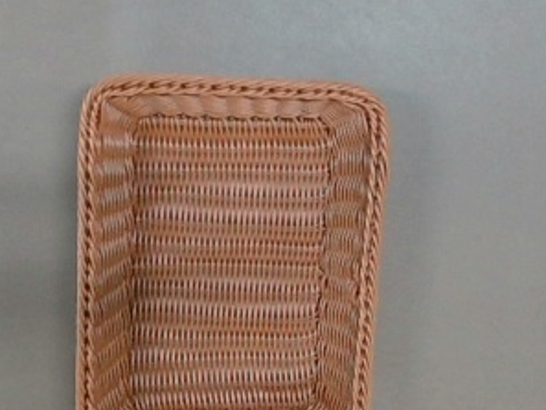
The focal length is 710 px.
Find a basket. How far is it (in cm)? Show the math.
Location: (232, 193)
Opposite edges: (79, 277), (376, 282)
Size in pixels = sqrt((376 - 79)**2 + (282 - 277)**2) = 297 px
True size ~ 24.3 cm
Depth = focal length * true size / size in pixels = 710 * 24.3 / 297 = 58.1 cm
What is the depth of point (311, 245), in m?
0.64
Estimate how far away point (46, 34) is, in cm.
60.0
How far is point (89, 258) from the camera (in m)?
0.58
